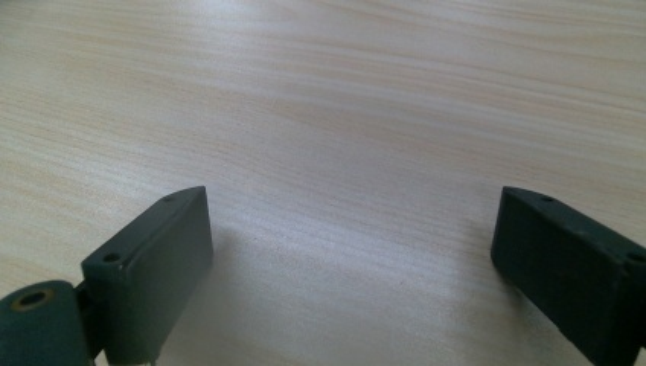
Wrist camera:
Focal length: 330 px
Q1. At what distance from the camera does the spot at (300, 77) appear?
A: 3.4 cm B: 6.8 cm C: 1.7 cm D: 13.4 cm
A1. D: 13.4 cm

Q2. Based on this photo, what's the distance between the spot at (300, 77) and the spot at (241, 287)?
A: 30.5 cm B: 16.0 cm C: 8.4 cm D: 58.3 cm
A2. C: 8.4 cm

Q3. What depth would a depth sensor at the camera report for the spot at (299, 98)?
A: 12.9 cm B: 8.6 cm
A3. A: 12.9 cm

